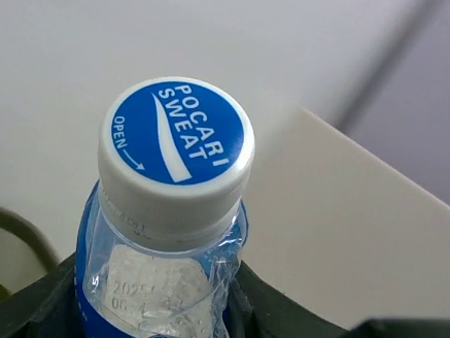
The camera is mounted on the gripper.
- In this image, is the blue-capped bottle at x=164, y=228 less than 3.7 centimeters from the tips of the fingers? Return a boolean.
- False
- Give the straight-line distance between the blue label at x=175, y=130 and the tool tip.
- 78 millimeters
